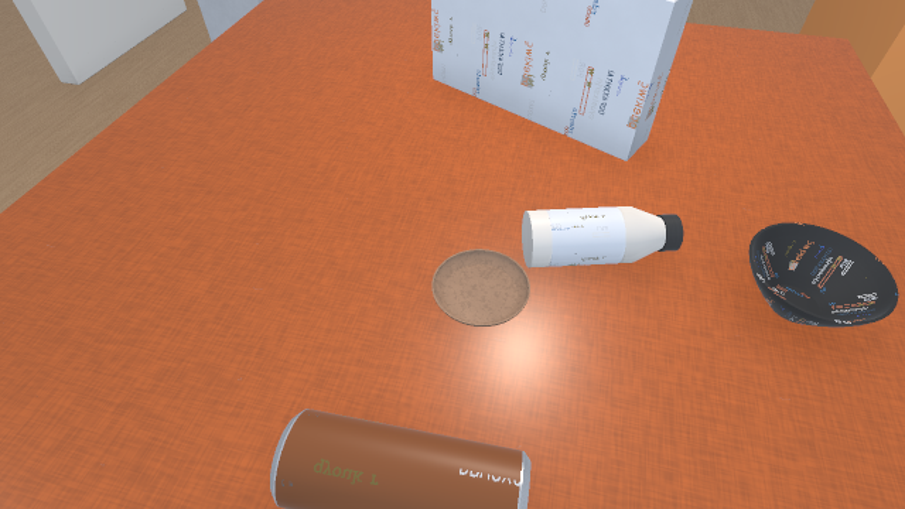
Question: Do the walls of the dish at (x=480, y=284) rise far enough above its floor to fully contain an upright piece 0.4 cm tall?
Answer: Yes.

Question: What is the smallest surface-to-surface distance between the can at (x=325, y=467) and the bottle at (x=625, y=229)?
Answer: 15.4 cm.

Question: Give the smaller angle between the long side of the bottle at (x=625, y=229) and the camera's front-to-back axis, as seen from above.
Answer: 86 deg.

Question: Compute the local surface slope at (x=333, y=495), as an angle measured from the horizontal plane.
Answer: 51 deg.

